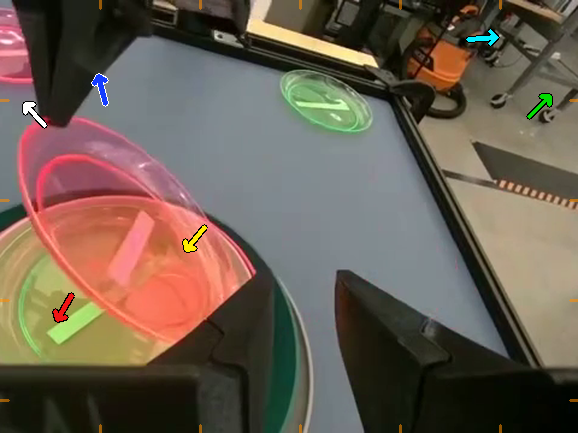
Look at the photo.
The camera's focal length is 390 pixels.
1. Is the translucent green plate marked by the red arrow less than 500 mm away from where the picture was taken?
yes
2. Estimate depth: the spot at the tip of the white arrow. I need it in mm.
about 381 mm
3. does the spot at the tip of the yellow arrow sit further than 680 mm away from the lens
no
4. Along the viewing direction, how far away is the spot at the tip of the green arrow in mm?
about 3699 mm
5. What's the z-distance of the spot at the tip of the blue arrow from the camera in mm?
about 218 mm
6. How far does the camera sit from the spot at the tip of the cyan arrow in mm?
about 3567 mm
